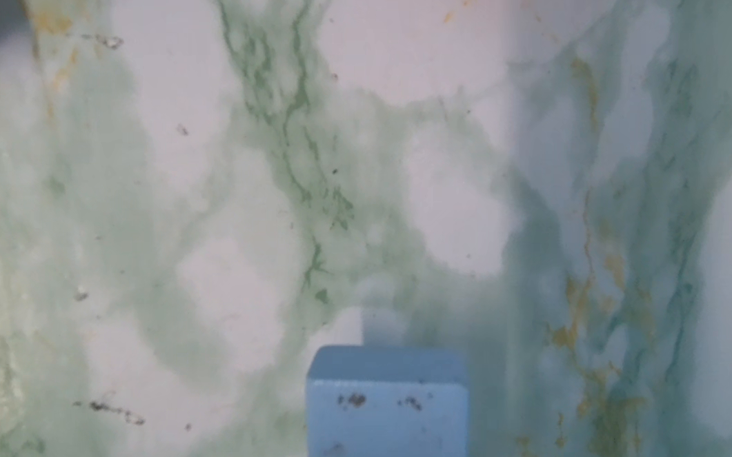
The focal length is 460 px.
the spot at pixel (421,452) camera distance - 0.076 m
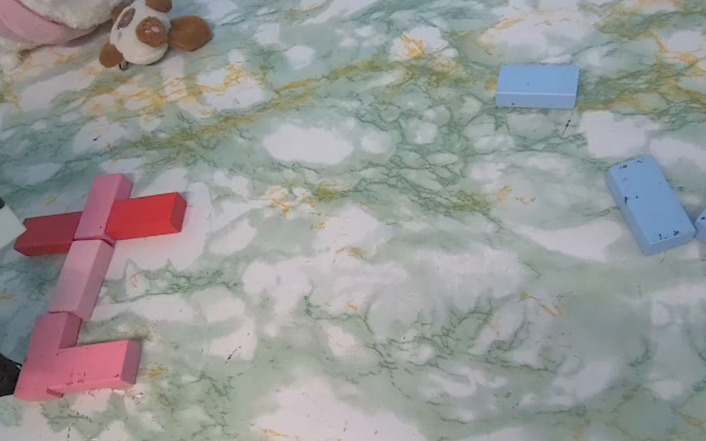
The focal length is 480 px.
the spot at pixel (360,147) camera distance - 0.402 m
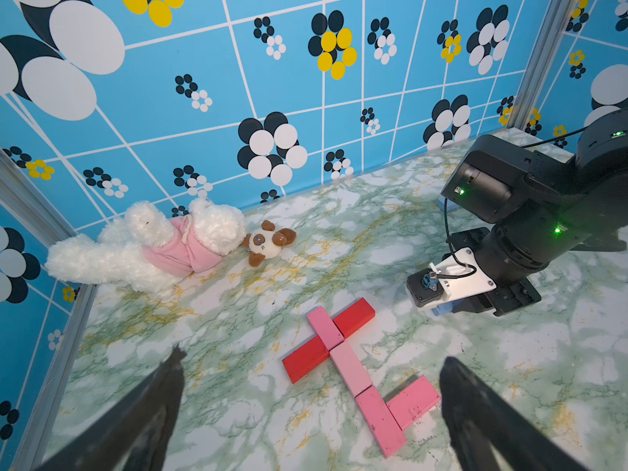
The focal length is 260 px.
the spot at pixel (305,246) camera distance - 0.538 m
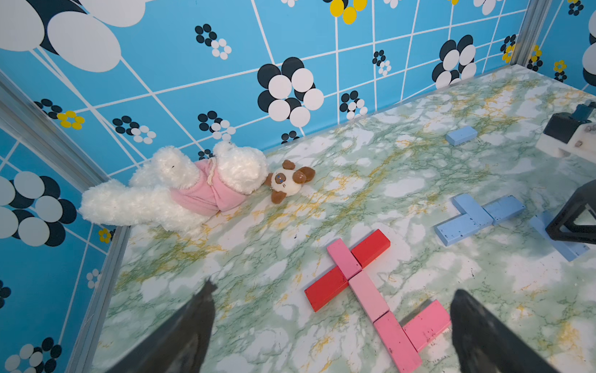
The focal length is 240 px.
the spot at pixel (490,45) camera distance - 0.648 m
